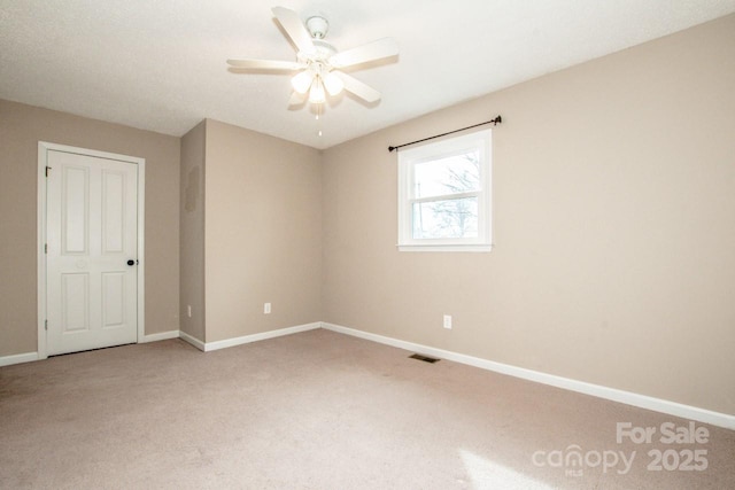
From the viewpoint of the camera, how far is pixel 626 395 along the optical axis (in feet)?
7.55

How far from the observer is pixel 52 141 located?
134 inches

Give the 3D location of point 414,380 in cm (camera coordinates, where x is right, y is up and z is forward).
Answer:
(39, -113, 275)

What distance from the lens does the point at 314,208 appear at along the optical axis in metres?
4.67

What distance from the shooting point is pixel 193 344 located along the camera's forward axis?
3.79 meters

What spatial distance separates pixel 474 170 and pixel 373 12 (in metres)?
1.70

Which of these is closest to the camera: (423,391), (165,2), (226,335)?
(165,2)

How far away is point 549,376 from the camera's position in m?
2.64

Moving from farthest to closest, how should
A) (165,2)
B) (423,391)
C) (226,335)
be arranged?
(226,335) > (423,391) > (165,2)

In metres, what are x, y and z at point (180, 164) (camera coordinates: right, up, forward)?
(-2.38, 1.02, 4.22)

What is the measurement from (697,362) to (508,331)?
117 cm

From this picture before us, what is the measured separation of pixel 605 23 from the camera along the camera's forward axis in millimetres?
2094

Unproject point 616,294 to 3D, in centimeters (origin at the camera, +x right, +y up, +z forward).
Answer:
(178, -35, 237)

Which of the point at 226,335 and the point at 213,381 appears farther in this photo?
the point at 226,335

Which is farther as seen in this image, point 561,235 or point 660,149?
point 561,235

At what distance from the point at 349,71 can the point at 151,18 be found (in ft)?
4.44

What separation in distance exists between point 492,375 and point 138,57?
3776mm

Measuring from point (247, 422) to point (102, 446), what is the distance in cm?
75

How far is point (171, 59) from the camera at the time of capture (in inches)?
98.4

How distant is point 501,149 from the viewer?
2938mm

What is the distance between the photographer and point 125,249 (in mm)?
3865

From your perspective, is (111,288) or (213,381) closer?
(213,381)

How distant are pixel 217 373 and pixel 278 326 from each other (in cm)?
131
